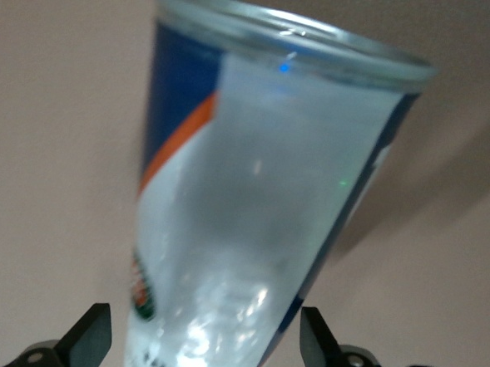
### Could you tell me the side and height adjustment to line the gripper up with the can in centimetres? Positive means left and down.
-3, -10

